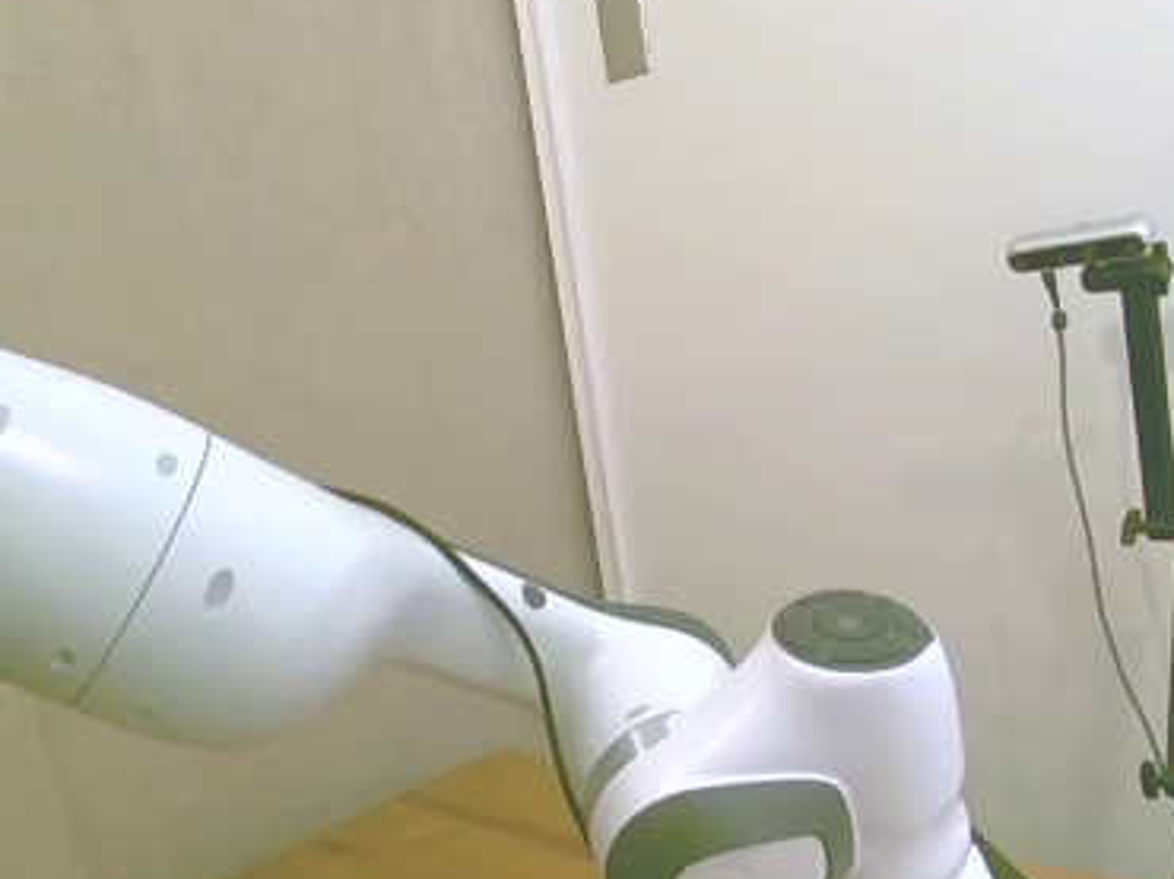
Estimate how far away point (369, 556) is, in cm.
45.6
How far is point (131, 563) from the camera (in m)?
0.396
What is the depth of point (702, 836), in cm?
51.2
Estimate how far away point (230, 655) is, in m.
0.413
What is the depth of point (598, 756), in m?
0.564
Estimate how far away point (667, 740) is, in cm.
53.9
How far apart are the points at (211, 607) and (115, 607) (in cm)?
2.8
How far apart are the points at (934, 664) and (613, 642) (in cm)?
16.0
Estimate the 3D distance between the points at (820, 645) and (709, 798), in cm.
7.9
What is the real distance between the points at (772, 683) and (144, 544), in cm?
25.1
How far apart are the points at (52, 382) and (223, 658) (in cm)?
10.4
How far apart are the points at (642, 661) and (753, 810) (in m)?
0.111
